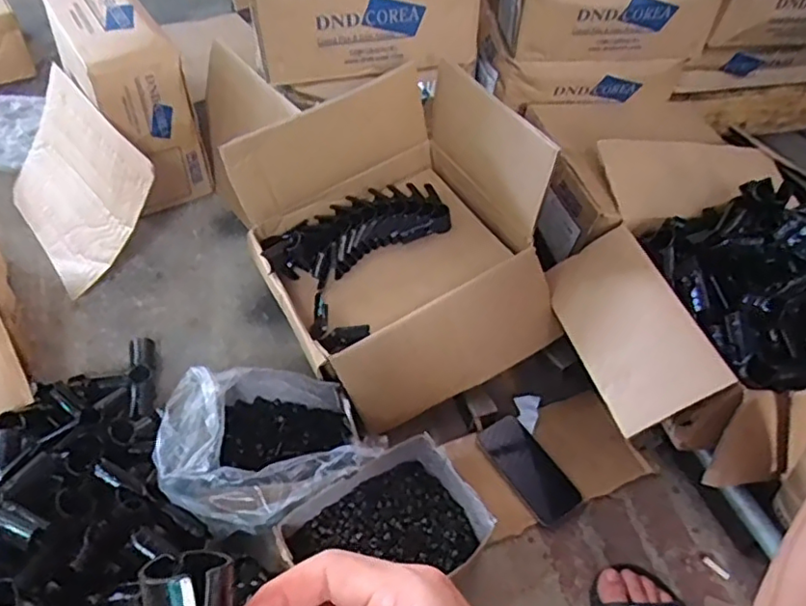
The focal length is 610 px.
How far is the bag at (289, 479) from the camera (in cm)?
74.4
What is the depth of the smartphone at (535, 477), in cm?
81.1
